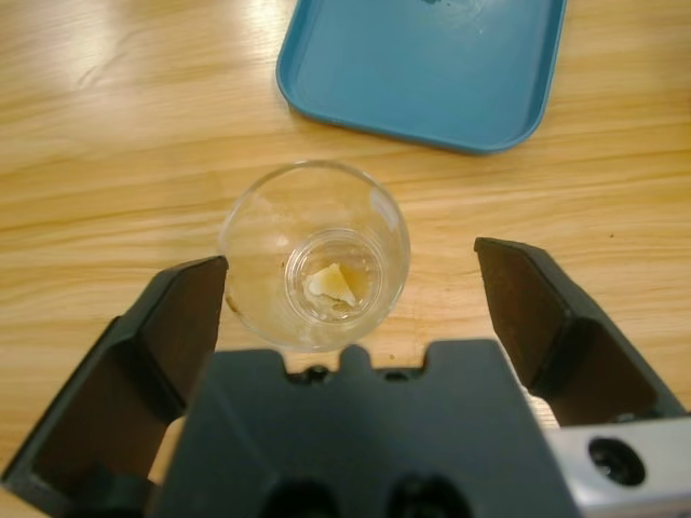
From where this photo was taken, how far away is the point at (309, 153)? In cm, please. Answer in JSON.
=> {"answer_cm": 21.3}
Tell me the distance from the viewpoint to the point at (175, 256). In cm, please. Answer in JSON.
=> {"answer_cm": 21.3}
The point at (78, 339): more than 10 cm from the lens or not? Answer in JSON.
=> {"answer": true}
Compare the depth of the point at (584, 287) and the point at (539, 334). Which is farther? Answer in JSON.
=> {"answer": "point at (584, 287)"}
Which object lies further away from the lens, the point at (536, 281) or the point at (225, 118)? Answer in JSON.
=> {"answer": "point at (225, 118)"}
